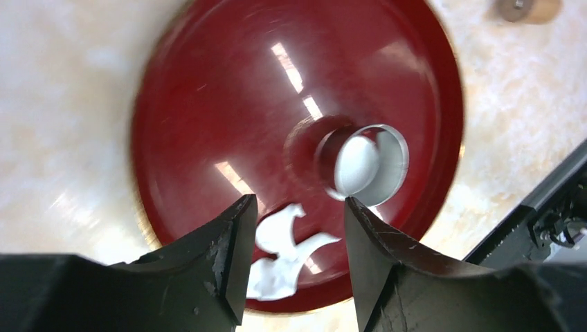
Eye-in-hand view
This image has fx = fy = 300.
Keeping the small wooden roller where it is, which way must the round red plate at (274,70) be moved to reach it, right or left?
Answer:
right
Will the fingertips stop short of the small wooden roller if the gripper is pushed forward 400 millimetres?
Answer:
no
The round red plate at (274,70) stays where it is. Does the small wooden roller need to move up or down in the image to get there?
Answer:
down
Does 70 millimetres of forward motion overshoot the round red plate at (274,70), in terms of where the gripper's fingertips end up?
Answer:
no
